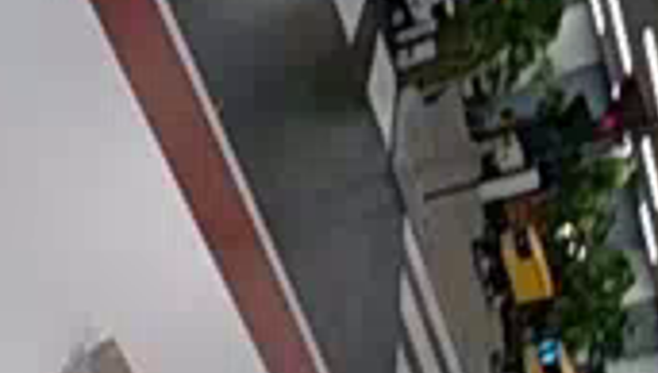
I need to know which of the surface at (159, 32) and the surface at (305, 355) is farther from the camera. Use a full sentence.

Between the surface at (159, 32) and the surface at (305, 355), the one lying at greater depth is the surface at (305, 355).

Compute the depth of the surface at (413, 240) in camera coordinates. Use a full sentence.

Looking through the camera, the surface at (413, 240) is about 6.78m away.

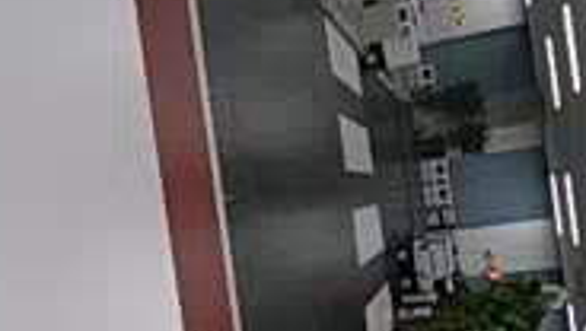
I need to know which of the surface at (320, 62) and the surface at (485, 74) is farther from the camera. Use a full sentence.

Between the surface at (320, 62) and the surface at (485, 74), the one lying at greater depth is the surface at (485, 74).

Compute the depth of the surface at (501, 23) in camera coordinates. Use a full sentence.

Looking through the camera, the surface at (501, 23) is about 12.34m away.

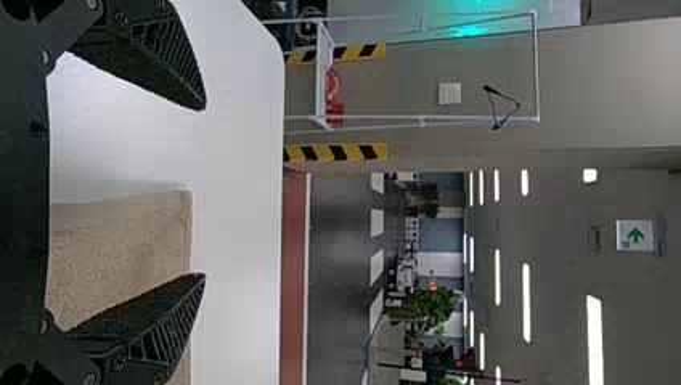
I need to know which of the surface at (595, 154) and the surface at (315, 207) is farther from the camera. Use a full sentence.

Between the surface at (595, 154) and the surface at (315, 207), the one lying at greater depth is the surface at (315, 207).

Compute the depth of the surface at (84, 79) in camera coordinates. Use a full sentence.

Looking through the camera, the surface at (84, 79) is about 0.24m away.

